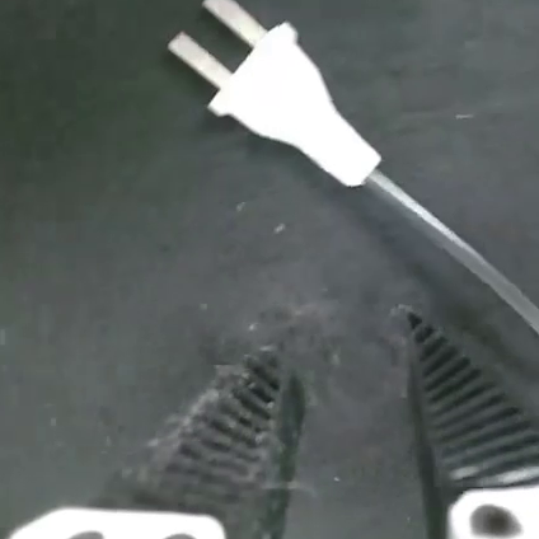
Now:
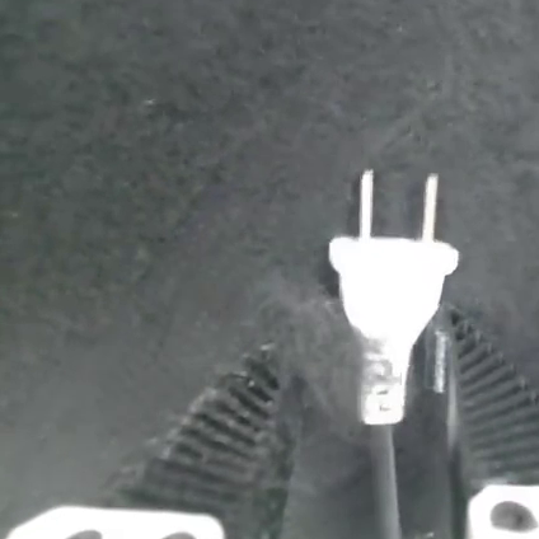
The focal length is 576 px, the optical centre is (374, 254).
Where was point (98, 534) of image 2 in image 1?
on the gripper
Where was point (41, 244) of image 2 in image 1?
out of view
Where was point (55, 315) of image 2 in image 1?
out of view
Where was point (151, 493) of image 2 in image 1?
on the gripper
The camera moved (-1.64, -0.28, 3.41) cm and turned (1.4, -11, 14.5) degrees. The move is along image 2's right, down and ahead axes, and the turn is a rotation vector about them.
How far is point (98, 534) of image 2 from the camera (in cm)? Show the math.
Match in image 1: it moves with the camera, so can't triangulate
Depth ≈ 7.3 cm
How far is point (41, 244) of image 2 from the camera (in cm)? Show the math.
Match in image 1: out of view, so can't triangulate
Depth ≈ 11.4 cm
